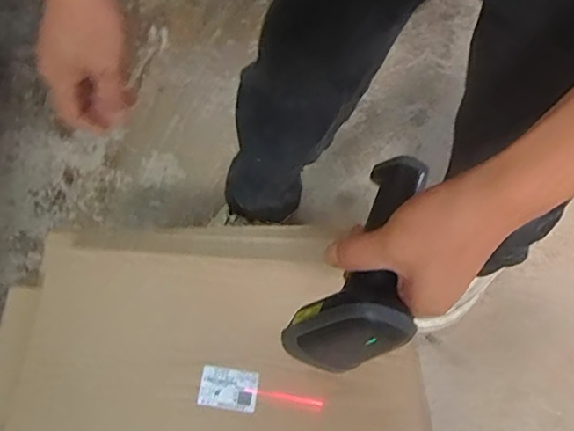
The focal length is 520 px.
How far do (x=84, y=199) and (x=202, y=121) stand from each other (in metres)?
0.293

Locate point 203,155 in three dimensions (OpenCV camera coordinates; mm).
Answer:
(-173, -125, 1063)

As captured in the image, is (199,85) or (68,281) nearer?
(68,281)

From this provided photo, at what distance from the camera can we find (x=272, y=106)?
0.671 metres

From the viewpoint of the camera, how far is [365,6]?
544 millimetres

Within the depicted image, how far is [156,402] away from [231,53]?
849mm

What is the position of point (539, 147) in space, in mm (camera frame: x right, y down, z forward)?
(144, -39, 300)

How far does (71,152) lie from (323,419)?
0.782 m

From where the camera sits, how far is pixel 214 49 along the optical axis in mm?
1196

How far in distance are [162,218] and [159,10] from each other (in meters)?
0.563

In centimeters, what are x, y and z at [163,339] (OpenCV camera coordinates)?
(-14.8, 14.8, 61.0)

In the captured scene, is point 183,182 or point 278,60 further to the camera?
point 183,182

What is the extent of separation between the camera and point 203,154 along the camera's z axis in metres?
1.065

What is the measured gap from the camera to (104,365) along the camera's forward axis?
588mm

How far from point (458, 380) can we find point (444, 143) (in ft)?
1.571

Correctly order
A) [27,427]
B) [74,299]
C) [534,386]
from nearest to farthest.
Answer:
[27,427] → [74,299] → [534,386]

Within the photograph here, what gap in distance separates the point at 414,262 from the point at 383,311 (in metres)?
0.037

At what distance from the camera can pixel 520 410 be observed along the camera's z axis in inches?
34.09

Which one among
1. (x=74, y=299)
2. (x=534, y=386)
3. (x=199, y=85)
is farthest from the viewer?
(x=199, y=85)

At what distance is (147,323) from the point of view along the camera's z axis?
0.614 metres

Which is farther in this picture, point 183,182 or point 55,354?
point 183,182

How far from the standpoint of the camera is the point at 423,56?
3.871 ft

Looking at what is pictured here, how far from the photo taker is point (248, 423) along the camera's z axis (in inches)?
22.21
